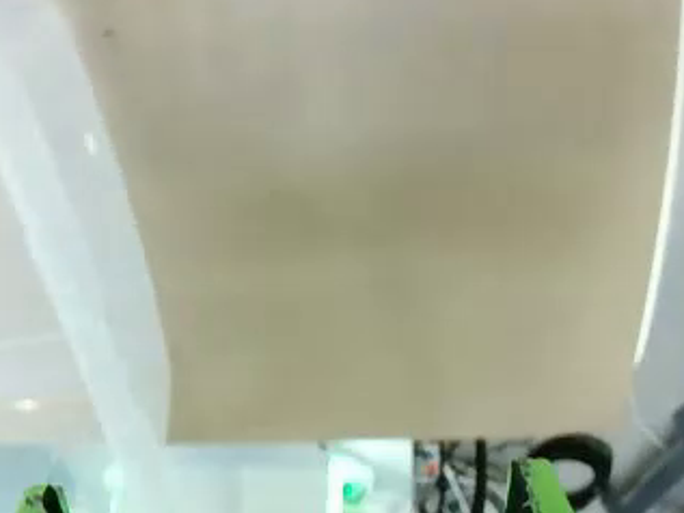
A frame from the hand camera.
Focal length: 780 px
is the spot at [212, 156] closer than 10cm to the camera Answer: no
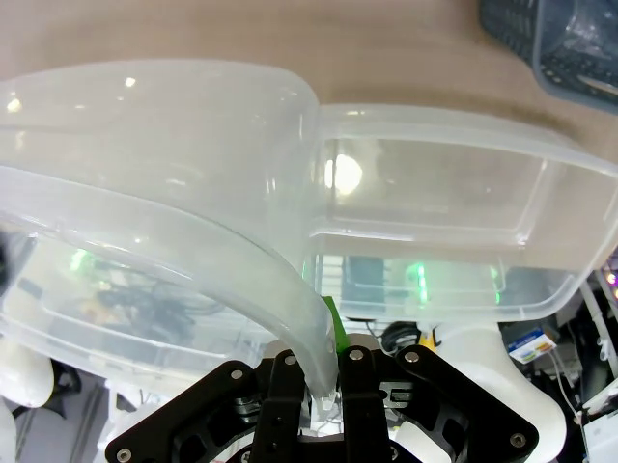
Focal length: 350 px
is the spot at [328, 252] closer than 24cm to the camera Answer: no
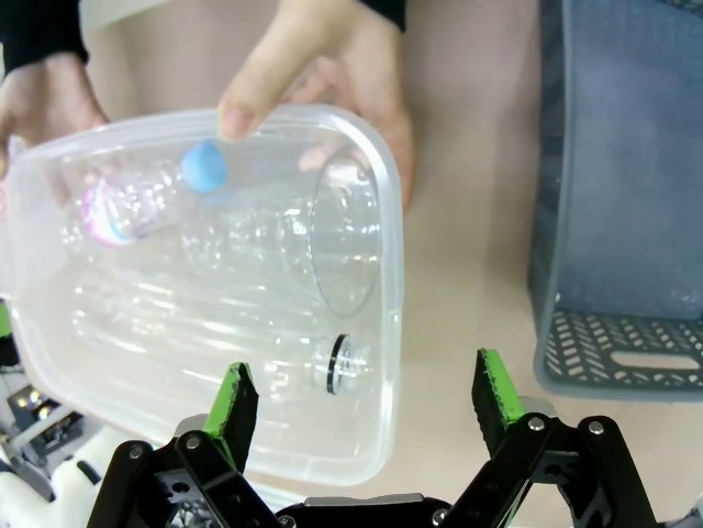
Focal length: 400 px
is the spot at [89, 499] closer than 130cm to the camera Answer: yes
